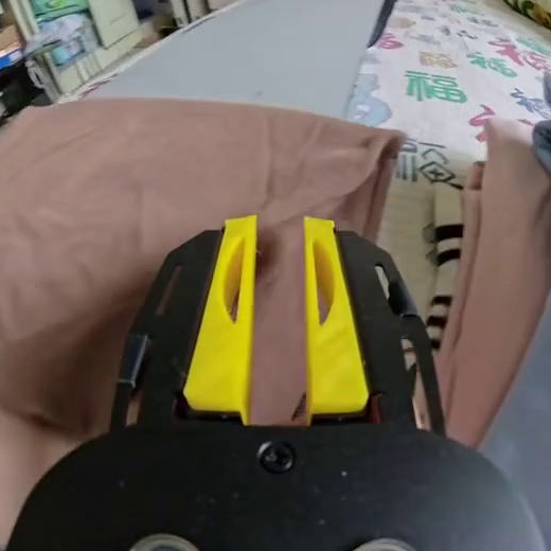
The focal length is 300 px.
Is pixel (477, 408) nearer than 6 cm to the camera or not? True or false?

false

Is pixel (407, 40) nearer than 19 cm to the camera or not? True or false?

false

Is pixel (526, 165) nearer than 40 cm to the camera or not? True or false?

true

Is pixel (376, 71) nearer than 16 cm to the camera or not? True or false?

false

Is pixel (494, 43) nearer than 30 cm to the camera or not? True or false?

false

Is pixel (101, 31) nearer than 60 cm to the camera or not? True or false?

false

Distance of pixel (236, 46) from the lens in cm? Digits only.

45.8

